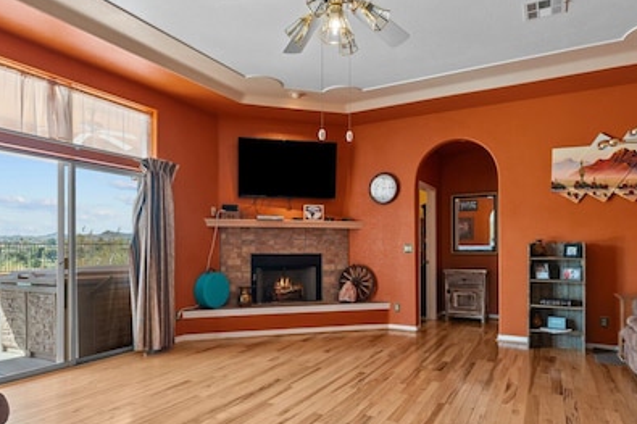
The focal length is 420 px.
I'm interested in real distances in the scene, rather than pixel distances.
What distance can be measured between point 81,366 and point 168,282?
1.22 meters

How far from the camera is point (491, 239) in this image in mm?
6954

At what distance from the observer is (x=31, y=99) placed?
4020mm

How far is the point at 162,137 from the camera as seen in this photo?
5244mm

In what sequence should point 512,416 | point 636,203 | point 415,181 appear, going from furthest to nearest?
point 415,181 > point 636,203 > point 512,416

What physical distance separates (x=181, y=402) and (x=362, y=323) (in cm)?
324

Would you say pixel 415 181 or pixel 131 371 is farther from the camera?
pixel 415 181

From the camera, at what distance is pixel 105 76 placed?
463cm

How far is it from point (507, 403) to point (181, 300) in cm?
396

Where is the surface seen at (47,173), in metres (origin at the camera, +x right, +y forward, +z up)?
(-2.62, 4.20, 0.35)

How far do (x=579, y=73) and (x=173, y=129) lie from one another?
4.65 m

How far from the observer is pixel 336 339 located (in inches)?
213

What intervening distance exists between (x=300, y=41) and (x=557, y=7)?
7.20 feet

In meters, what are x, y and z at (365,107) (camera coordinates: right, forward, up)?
(0.65, 5.87, 1.40)

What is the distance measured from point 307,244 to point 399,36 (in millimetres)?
3682

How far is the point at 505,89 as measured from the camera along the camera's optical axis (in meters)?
4.95

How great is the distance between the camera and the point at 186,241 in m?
5.51

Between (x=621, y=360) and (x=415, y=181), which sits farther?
(x=415, y=181)

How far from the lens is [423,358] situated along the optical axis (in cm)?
443

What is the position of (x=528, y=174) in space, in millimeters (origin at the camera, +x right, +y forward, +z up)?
(2598, 5195, 436)

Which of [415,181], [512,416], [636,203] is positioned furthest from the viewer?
[415,181]

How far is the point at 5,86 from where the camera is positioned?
383 centimetres

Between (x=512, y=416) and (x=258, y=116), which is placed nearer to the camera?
(x=512, y=416)
